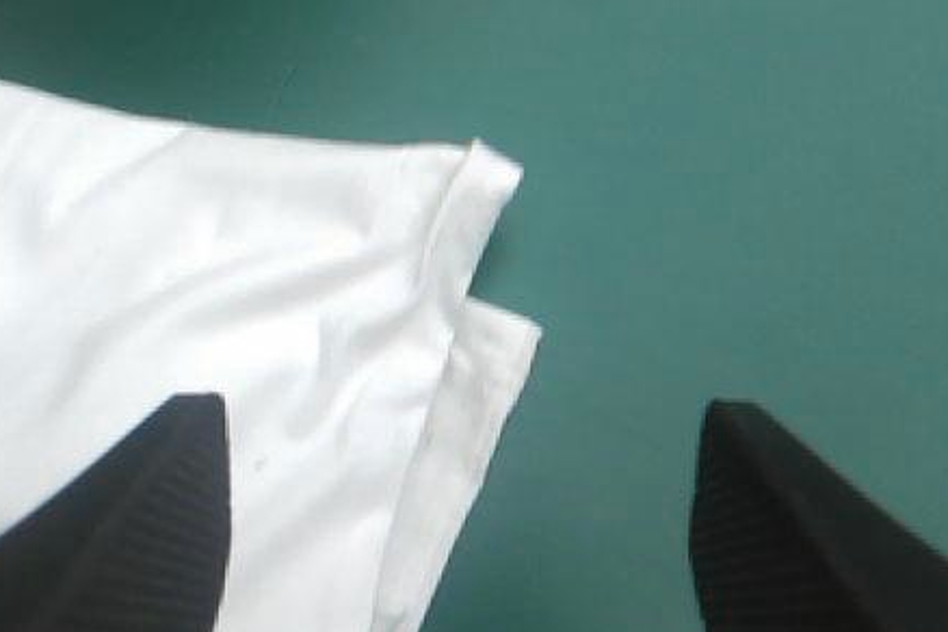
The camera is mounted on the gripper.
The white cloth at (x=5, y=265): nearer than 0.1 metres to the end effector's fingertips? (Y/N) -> N.
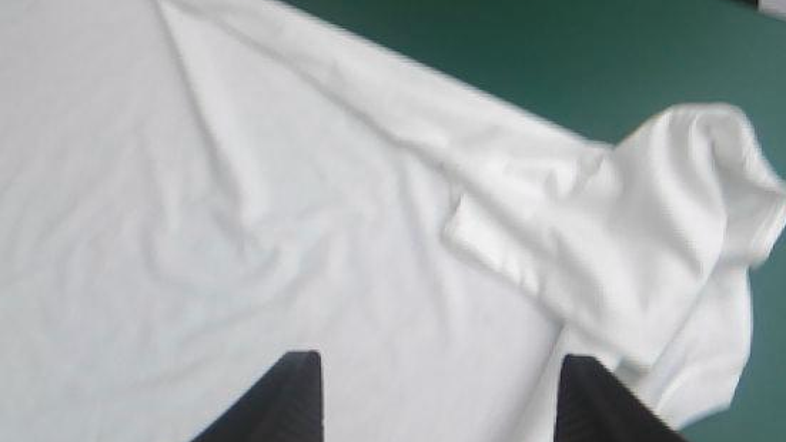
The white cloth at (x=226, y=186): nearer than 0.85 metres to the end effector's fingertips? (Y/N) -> Y.
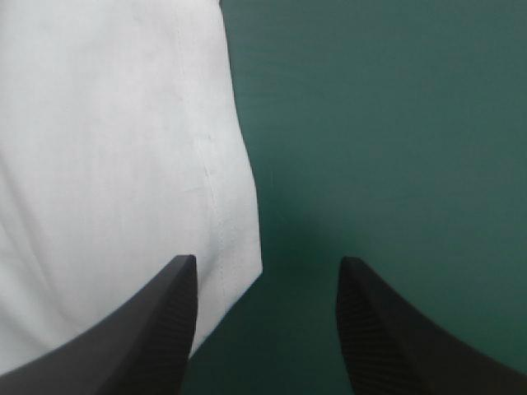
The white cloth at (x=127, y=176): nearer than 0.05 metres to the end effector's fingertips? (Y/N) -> N.
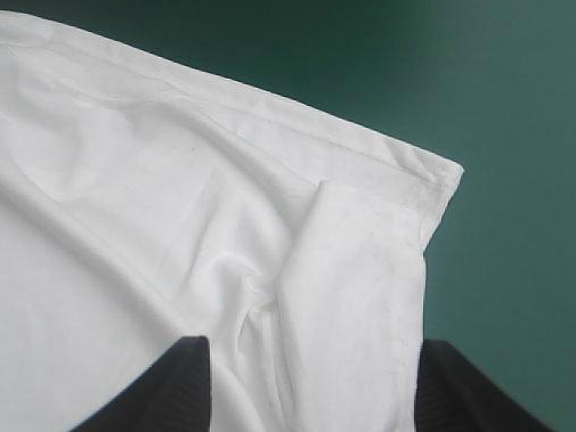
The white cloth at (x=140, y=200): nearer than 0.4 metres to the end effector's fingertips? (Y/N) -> Y.
